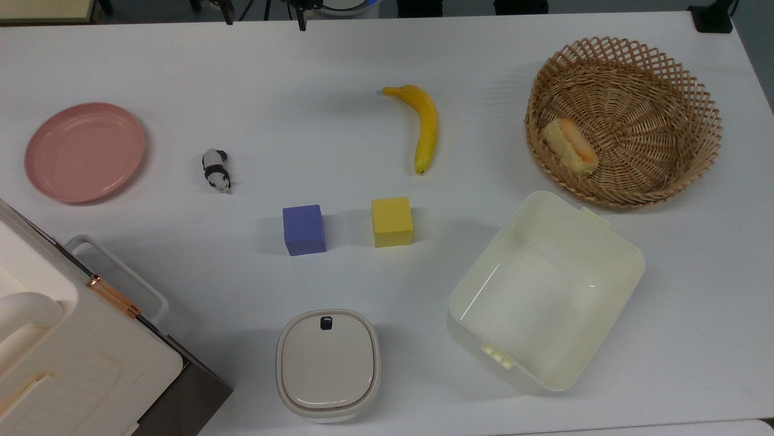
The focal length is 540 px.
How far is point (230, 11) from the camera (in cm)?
66.9
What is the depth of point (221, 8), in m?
0.659
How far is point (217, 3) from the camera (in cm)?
64.4
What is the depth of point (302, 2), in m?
0.634
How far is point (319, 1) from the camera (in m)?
0.625
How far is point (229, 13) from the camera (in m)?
0.666
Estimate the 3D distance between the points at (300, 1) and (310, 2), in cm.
1.3
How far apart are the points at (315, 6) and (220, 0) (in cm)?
11.5
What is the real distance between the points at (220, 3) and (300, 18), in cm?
9.5
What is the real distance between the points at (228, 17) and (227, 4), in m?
0.018
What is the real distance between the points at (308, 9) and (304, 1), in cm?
2.5
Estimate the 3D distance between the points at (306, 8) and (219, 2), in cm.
10.3
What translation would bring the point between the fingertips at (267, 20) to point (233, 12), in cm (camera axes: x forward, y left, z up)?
-0.2, 4.2, 1.0
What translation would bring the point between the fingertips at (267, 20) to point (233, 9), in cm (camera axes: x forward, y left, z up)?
-0.6, 4.2, 1.2
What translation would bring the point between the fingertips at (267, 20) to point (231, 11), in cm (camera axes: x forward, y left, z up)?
-0.9, 4.3, 0.9
